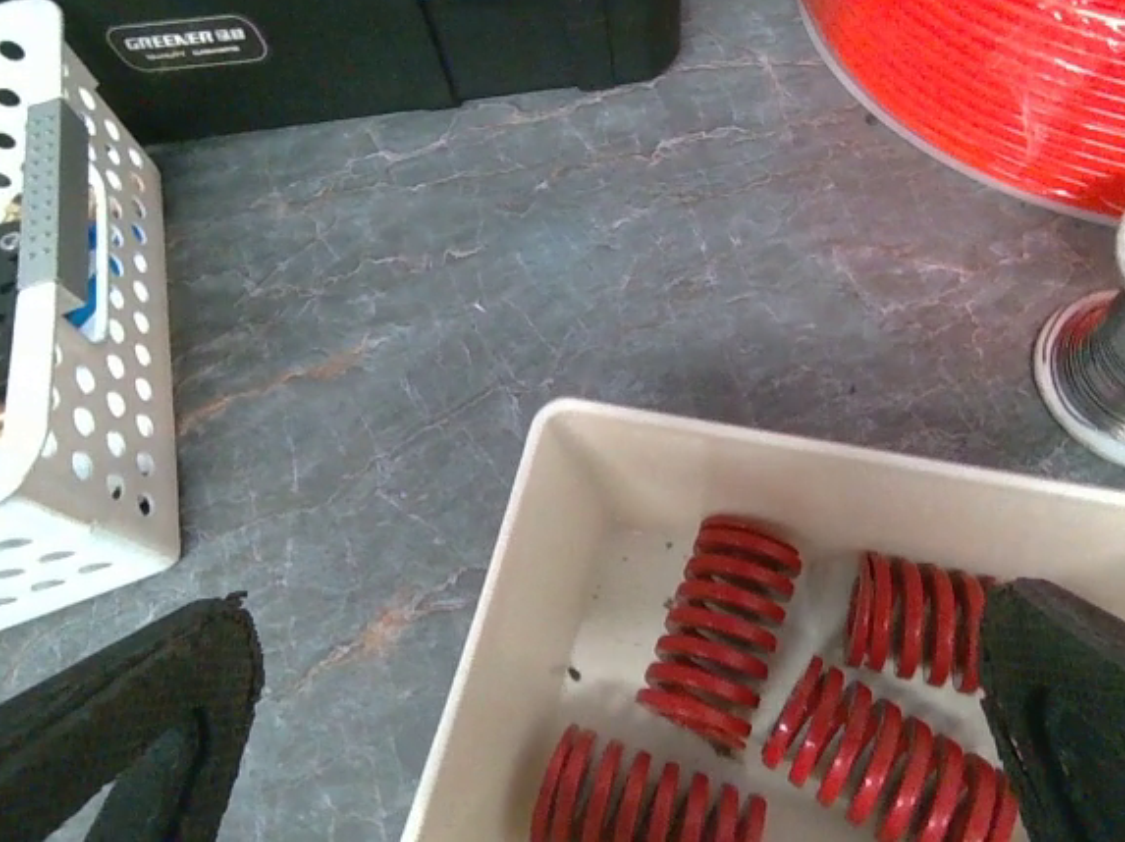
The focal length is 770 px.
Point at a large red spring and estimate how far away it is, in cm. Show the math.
Pixel: (709, 674)
Edges: (689, 726), (760, 528)
Size in pixels = √((760 - 689)² + (726 - 528)²) = 210 px
Real size ≈ 5.1 cm
Depth = focal length × real size / size in pixels = 770 × 5.1 / 210 = 18.7 cm
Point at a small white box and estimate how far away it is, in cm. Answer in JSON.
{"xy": [615, 489], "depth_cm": 20.7}
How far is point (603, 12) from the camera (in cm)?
29.0
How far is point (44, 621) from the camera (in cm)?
24.6
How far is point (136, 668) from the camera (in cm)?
7.5
